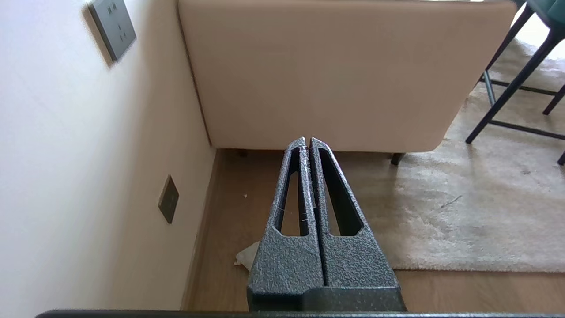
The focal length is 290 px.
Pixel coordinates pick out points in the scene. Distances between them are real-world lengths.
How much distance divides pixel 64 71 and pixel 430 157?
1.281 meters

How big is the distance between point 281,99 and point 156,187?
457 mm

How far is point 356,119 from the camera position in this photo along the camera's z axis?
0.948 m

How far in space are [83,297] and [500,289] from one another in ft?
3.642

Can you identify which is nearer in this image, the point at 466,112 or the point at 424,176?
the point at 424,176

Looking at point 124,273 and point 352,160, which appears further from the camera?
point 352,160

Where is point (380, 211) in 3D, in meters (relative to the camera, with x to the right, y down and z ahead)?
(0.368, 0.175, 1.070)

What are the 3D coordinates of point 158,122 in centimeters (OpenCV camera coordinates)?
(-25.7, -8.9, 60.9)

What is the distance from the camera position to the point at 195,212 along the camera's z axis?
2.957ft

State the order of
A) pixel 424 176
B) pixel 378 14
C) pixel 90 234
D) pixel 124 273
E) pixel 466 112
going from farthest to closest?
pixel 466 112
pixel 424 176
pixel 378 14
pixel 124 273
pixel 90 234

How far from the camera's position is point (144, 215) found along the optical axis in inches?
21.80

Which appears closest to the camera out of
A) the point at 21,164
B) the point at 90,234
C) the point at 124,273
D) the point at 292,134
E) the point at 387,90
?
the point at 21,164

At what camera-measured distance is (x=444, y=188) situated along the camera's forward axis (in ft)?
3.742

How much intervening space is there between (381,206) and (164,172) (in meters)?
0.785

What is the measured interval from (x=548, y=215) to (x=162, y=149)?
1.352 m

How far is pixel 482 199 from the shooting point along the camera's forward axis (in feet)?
3.639

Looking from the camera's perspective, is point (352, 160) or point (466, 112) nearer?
point (352, 160)

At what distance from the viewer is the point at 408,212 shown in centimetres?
106.9

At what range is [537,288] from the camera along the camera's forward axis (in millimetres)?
908

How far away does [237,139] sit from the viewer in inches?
40.28

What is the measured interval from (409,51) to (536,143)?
1.019m

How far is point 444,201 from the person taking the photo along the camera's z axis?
1100 millimetres

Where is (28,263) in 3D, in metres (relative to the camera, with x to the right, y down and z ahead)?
(-0.258, 0.101, 0.296)
